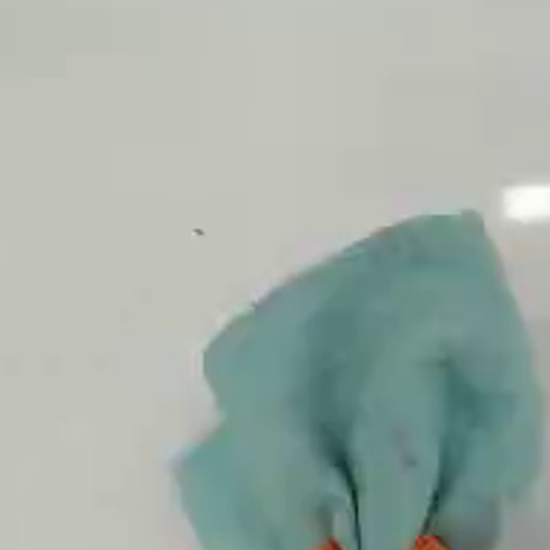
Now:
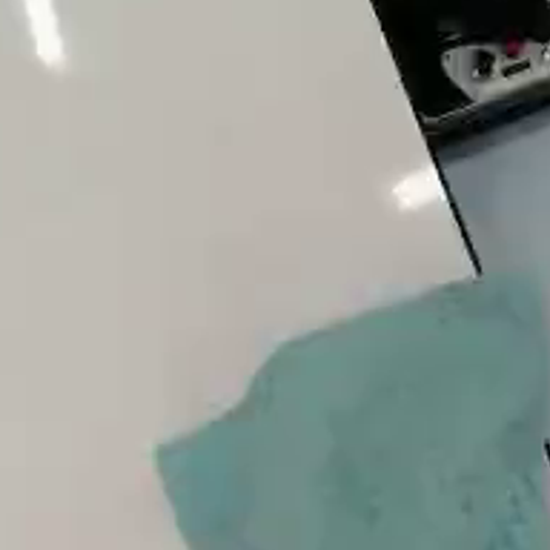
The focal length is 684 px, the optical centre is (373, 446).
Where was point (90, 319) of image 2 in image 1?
[518, 212]
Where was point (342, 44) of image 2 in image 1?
out of view
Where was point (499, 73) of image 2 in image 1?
out of view
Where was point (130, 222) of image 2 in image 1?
out of view
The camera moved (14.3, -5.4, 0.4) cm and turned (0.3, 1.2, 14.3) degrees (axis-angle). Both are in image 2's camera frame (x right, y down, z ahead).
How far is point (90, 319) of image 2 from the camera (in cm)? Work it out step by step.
Match in image 1: (518, 212)
Lens distortion: small
Corrected for the turn = (518, 212) rotated by (-0.3, -1.2, -14.3) degrees = (442, 190)
Disparity in x = 442 - 90 = 352 px
Pixels from centre = 442 - 373 = 69 px
Depth = (focal length * move right - pixels from centre * move ahead) / disparity = (684 * 14.3 - 69 * 0.4) / 352 = (9781.2 - 27.6) / 352 = 9753.6 / 352 = 27.7 cm
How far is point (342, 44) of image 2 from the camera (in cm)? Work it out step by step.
Match in image 1: out of view, so can't triangulate
Estimated depth ≈ 28.6 cm
